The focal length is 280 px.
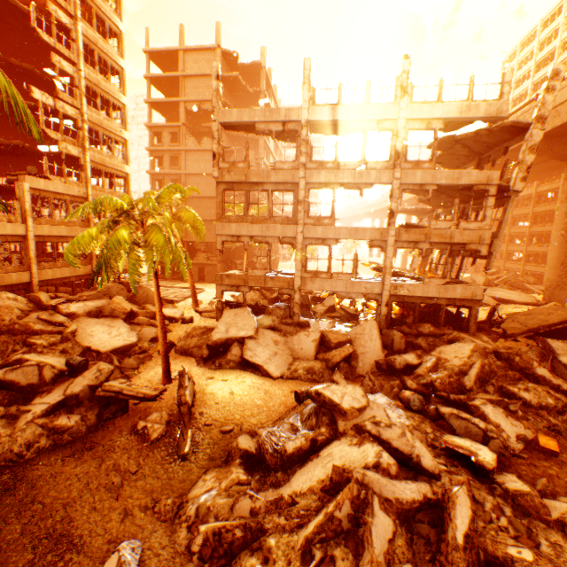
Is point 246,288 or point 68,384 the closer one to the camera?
point 68,384

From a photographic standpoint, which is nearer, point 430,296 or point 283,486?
point 283,486

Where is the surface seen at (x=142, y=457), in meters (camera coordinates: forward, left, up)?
(8.48, 4.23, -5.21)

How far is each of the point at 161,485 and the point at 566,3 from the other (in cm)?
7063

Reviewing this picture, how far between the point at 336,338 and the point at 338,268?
6453cm

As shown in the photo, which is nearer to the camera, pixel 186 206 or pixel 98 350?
pixel 98 350

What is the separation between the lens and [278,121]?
15531mm

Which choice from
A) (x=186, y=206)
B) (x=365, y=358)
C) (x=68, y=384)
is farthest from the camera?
(x=186, y=206)

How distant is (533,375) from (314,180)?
12.9 meters

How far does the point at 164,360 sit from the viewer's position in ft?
40.4

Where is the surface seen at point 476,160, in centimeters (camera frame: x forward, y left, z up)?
(1930, -1312, 835)

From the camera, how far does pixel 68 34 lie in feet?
68.6

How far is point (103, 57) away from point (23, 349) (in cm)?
2451

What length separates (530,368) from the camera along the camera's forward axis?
34.4 feet

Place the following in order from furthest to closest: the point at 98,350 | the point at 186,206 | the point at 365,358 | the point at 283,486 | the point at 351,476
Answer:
the point at 186,206
the point at 98,350
the point at 365,358
the point at 283,486
the point at 351,476

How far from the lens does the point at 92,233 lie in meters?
11.5

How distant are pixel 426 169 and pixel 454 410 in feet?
39.2

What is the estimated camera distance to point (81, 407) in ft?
34.3

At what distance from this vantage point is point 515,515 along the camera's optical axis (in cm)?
589

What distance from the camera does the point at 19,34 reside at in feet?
72.2

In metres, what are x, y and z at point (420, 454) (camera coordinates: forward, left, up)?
(6.30, -3.04, -3.81)

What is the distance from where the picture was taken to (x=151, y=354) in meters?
15.8

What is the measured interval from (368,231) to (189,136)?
34.1 m
